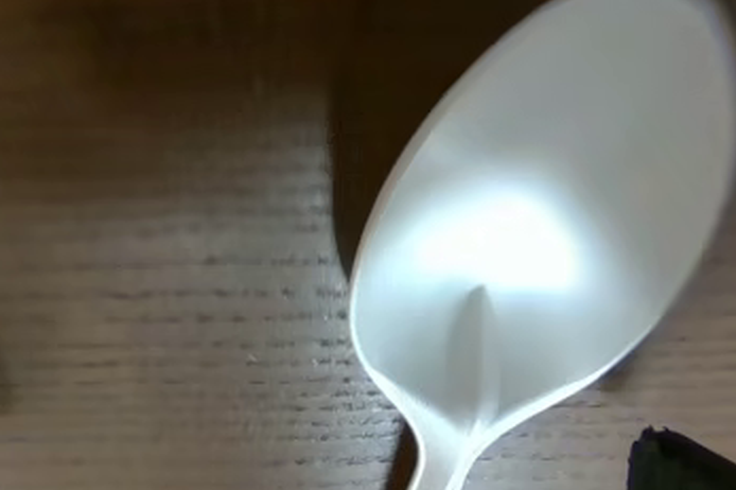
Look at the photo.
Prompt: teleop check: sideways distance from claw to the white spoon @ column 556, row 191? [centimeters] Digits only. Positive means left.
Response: -2.9

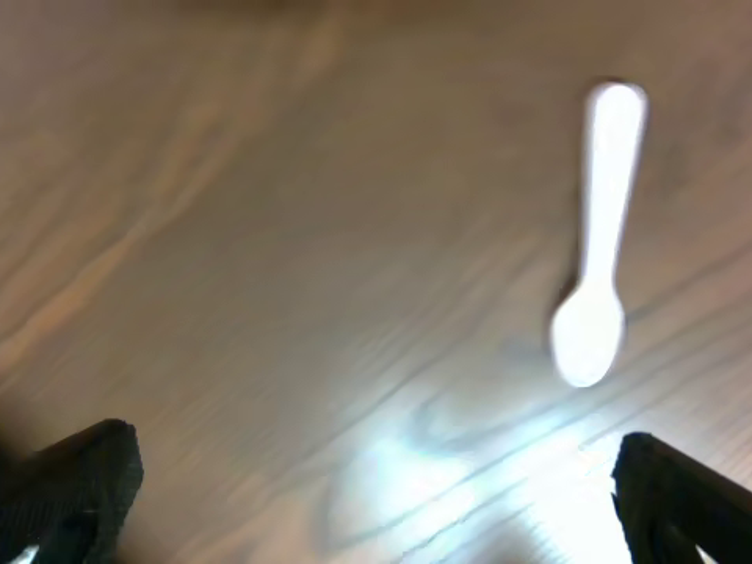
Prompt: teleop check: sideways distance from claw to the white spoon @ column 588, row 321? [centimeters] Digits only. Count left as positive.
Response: -11.8

